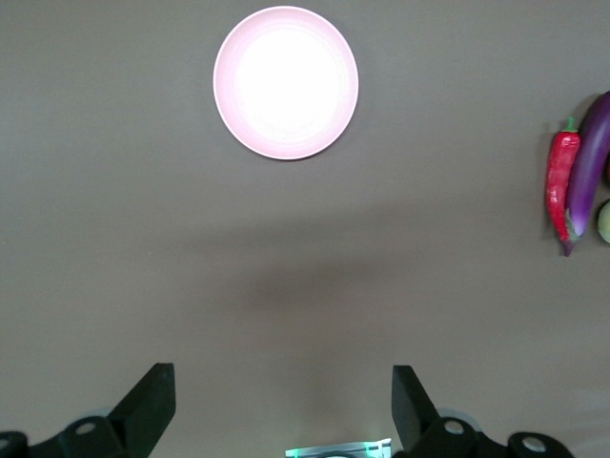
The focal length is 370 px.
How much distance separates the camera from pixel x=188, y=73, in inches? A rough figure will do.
20 inches.
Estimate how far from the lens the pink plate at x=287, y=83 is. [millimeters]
516 millimeters.
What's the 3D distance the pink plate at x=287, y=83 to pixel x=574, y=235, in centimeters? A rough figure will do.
48 centimeters.
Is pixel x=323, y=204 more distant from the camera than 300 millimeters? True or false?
True.
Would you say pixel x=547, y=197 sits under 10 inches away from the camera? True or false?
False.
